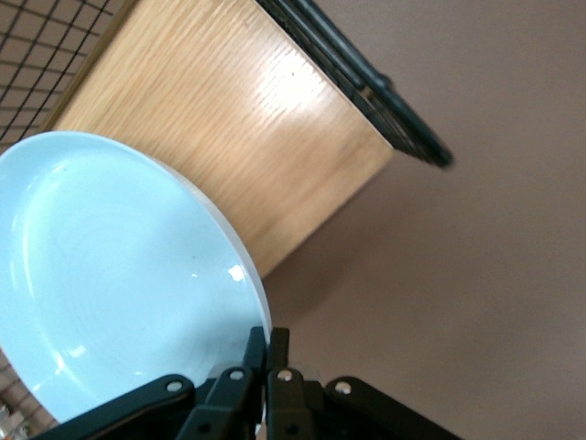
Prompt: At what distance from the camera does pixel <526, 26> appear?
Response: 297 mm

Prompt: Is pixel <370, 334> less than 200 mm from the camera?
Response: nope

Prompt: I'd like the distance from the camera to pixel <383, 146>.
Response: 181 mm

Prompt: Farther one, pixel <570, 61> or pixel <306, 107>?
Response: pixel <570, 61>

Prompt: how far is it pixel <570, 61> to pixel <526, 26>
Response: 49 mm

Prompt: How far off is pixel <146, 378> from whoever took this picture?
Response: 204 mm

